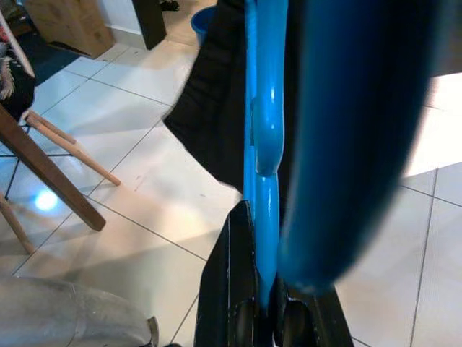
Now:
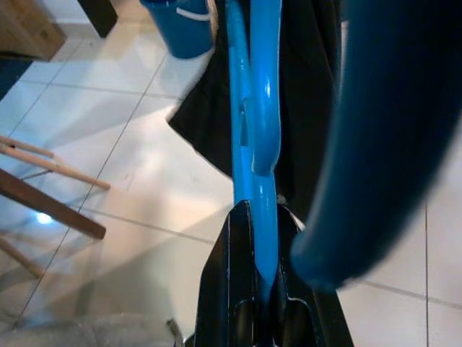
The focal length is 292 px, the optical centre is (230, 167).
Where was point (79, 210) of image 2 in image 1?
[86, 197]
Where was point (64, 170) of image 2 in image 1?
[82, 157]
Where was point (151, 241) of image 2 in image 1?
[146, 244]
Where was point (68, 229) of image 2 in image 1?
[70, 214]
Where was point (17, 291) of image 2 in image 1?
[5, 262]
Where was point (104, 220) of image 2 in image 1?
[106, 214]
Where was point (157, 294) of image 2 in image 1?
[139, 297]
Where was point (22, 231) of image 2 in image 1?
[26, 206]
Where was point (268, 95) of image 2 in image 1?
moved
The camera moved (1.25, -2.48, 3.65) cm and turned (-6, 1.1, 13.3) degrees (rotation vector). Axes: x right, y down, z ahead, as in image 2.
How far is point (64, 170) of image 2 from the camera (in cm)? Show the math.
Match in image 1: (82, 157)
Lens distortion: small
With the camera's turn undone = (82, 157) rotated by (6, -1.1, -13.3) degrees = (73, 162)
Parallax in x = 73 − 64 = 9 px, too small to triangulate
Depth by eye ≈ 94.8 cm
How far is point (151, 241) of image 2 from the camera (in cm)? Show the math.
Match in image 1: (146, 244)
Lens distortion: small
With the camera's turn undone = (146, 244) rotated by (6, -1.1, -13.3) degrees = (158, 230)
Parallax in y = 230 − 241 = -11 px
Pixels from centre = 230 − 167 = 63 px
Depth = (focal length × move down − pixels from centre × move ahead) / parallax = (292 × (-2.48) − 63 × 3.65) / (-11) = (-724.16 − 229.95) / (-11) = -954.11 / (-11) = 86.7 cm
